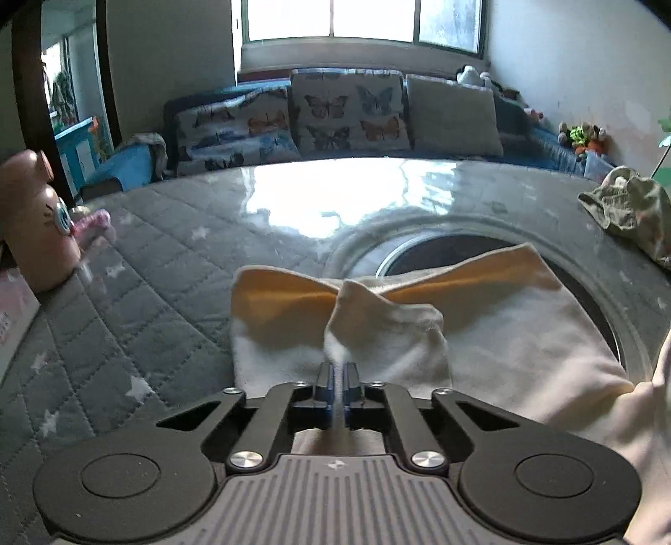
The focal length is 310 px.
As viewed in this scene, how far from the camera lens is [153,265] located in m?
0.271

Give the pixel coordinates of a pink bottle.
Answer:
(34,218)

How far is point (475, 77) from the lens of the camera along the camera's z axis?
1.530 m

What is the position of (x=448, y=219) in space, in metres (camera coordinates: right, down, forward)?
(0.124, -0.086, 0.332)

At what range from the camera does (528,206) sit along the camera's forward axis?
1.244 feet

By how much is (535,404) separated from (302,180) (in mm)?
374

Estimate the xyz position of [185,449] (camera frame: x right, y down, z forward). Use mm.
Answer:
(-35, 36, 60)

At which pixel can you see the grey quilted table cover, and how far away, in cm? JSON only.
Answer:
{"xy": [168, 252], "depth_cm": 28.5}

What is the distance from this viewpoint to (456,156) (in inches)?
60.71

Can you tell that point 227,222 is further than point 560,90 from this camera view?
No

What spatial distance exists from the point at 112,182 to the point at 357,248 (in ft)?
3.816

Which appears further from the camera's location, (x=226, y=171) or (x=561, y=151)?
(x=561, y=151)

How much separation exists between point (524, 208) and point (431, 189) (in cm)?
14.0

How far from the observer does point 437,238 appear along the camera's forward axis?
0.995ft

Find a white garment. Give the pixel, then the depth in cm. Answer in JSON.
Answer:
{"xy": [503, 336], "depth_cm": 20.9}

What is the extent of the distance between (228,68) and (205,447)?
6.423 feet

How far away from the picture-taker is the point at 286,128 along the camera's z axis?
1.443 metres

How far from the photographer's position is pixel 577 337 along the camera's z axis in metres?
0.201

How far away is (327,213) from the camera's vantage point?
0.337 metres

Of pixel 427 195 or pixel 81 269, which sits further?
pixel 427 195
